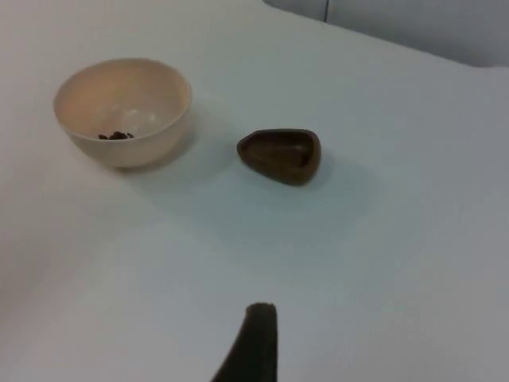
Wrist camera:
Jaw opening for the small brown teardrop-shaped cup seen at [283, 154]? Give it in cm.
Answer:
8.8 centimetres.
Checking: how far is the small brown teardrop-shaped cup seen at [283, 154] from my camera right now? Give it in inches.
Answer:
21.9 inches.
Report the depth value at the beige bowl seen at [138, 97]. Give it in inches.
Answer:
23.2 inches.
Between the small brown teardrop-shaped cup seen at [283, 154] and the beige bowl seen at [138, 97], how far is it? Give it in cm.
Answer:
19.1 centimetres.
